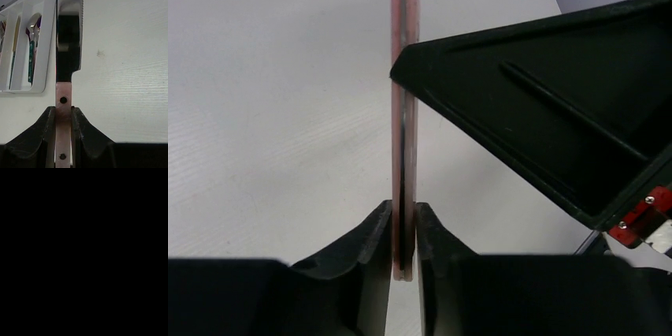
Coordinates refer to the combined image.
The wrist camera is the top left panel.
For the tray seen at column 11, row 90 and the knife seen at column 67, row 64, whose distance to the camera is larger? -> the tray
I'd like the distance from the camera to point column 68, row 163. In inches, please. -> 6.2 inches
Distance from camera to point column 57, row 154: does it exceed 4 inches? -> yes
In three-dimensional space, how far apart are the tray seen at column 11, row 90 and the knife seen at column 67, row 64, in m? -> 0.418 meters
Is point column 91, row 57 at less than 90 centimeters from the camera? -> yes
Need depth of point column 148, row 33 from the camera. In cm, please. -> 34.6 centimeters
